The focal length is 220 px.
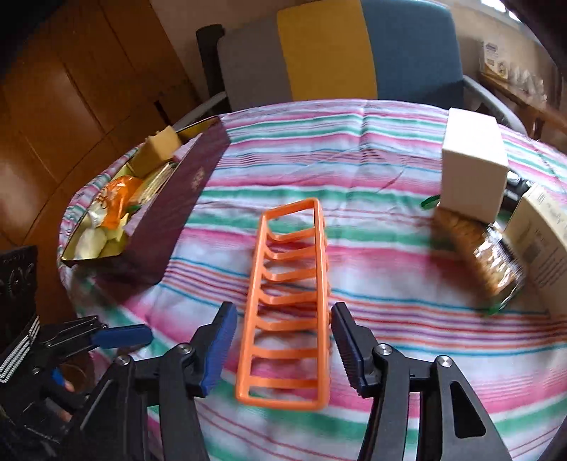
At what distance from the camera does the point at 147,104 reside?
920mm

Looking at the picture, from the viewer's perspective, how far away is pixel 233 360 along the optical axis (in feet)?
0.413

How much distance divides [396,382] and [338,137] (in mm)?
271

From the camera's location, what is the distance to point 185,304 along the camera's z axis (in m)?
0.161

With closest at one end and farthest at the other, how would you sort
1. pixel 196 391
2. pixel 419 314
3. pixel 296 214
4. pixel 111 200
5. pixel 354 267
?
pixel 196 391 → pixel 419 314 → pixel 354 267 → pixel 296 214 → pixel 111 200

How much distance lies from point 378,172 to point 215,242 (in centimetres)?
17.1

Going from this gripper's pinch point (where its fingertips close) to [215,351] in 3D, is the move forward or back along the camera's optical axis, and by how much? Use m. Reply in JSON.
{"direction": "back", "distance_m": 0.049}

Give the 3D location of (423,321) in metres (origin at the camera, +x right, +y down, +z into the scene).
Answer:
(0.085, 0.044, 0.107)

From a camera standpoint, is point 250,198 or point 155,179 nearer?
point 250,198

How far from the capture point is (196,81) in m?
1.127

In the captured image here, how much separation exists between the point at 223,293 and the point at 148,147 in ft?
0.929

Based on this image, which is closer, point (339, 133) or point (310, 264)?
point (310, 264)

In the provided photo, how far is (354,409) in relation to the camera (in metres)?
0.090

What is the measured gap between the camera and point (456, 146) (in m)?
0.095

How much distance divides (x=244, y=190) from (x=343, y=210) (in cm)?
11.4

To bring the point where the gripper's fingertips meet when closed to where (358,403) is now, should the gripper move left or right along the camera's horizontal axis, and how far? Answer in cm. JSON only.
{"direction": "right", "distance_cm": 4.0}

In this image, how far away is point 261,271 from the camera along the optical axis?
0.147 meters

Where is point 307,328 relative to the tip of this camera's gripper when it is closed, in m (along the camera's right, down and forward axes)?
(0.013, 0.011, -0.005)

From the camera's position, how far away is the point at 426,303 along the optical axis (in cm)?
11.3

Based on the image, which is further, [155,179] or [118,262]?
[155,179]

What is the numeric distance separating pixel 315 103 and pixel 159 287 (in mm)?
391

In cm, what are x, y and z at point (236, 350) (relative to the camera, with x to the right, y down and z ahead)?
(-3.0, 6.6, 13.0)

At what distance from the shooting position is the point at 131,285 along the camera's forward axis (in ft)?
0.623

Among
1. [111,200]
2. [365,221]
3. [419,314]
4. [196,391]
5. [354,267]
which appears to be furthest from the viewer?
[111,200]

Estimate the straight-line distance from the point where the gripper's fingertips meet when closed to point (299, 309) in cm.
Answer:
1.2

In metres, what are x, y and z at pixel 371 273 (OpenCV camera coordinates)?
(0.059, 0.016, 0.137)

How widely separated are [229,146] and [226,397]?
0.336 m
